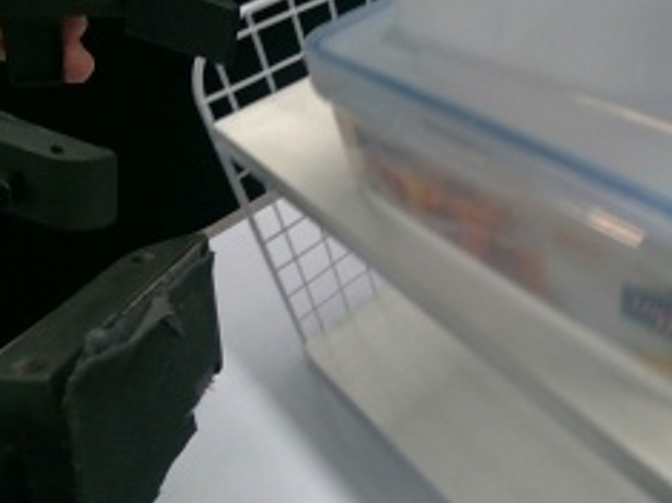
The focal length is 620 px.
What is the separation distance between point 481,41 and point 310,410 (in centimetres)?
31.1

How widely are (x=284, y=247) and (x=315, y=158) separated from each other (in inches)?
11.16

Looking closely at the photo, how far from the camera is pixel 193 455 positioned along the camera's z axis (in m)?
0.441

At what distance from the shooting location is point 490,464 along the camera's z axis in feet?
1.182

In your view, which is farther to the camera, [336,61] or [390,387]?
[390,387]

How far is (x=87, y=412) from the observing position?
0.069 m

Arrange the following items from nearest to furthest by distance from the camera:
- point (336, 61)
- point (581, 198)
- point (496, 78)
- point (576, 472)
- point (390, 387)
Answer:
point (581, 198), point (496, 78), point (336, 61), point (576, 472), point (390, 387)

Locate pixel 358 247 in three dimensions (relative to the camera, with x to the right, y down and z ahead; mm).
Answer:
(10, -2, 253)

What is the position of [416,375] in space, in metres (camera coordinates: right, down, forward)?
(0.055, 0.084, 0.420)

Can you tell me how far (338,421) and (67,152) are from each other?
31.6cm

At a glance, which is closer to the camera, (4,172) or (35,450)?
(35,450)

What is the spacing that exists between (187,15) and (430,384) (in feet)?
0.907

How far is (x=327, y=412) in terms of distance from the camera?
0.437m

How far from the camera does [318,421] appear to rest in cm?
43.4

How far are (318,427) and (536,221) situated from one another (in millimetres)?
298

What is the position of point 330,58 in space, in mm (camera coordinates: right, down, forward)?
(-1, -69, 221)

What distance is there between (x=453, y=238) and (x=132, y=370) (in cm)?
16.0

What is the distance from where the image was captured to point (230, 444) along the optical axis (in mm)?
440

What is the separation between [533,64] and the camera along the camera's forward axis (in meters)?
0.183

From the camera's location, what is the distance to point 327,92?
0.229m

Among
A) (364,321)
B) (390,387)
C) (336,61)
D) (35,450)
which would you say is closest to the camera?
(35,450)

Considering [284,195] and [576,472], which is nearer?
[284,195]

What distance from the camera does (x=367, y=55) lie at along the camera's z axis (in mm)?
215
